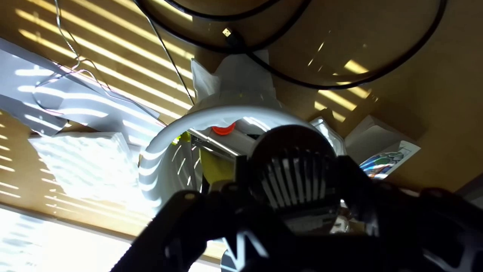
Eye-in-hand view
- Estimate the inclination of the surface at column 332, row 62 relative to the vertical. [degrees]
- 90°
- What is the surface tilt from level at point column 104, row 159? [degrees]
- 5°
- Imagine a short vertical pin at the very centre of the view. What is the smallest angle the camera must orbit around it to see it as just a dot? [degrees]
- 38°
